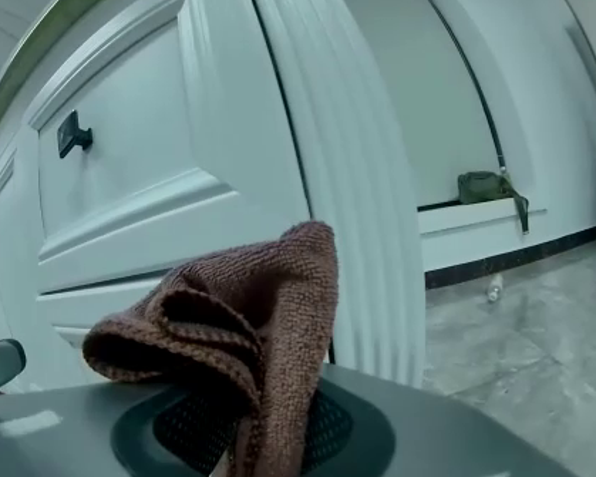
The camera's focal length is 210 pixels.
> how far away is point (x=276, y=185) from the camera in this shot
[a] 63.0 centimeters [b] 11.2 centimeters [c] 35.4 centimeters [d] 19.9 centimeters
b
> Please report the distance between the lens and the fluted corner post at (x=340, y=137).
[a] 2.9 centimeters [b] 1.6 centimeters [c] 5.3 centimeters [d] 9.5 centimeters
d
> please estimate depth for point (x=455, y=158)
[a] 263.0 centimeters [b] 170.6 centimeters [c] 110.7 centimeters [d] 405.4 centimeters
c
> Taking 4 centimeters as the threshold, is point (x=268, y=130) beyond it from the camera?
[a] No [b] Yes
b
